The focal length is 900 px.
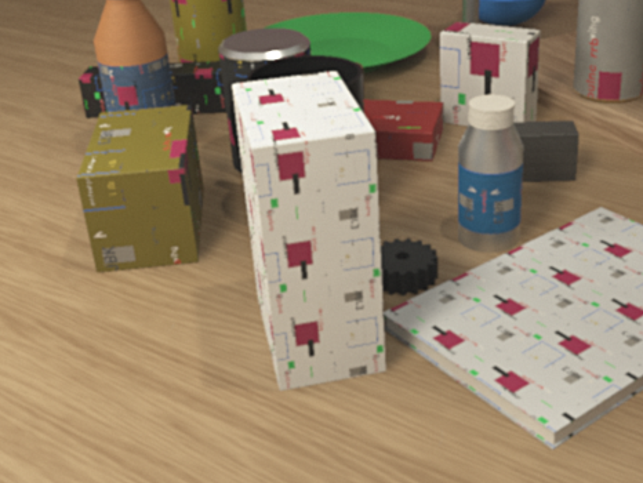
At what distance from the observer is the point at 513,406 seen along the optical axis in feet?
1.55

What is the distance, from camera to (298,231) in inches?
18.18

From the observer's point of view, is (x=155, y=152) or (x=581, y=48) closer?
(x=155, y=152)

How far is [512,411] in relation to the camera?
0.47 m

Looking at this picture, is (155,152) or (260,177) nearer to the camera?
(260,177)

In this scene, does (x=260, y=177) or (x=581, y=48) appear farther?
(x=581, y=48)

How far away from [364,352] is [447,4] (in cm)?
77.3

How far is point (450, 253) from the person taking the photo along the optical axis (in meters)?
0.63

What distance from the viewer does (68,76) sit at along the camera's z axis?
101.2 centimetres

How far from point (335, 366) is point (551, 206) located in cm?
25.4

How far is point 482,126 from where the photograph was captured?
0.58 metres

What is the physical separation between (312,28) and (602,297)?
24.67 inches

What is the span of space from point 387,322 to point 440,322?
0.04 metres

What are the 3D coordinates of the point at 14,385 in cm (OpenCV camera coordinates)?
(-17.9, 8.4, 53.2)

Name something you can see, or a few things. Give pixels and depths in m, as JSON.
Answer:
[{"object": "box", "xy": [142, 189], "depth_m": 0.606}, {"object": "book", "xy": [565, 322], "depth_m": 0.527}, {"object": "bowl", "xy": [509, 10], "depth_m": 1.036}]

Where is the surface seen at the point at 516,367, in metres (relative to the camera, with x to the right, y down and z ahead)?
(0.108, 0.070, 0.494)

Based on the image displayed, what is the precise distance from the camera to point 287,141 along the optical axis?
43.7cm

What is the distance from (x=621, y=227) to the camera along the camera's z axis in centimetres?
61.8
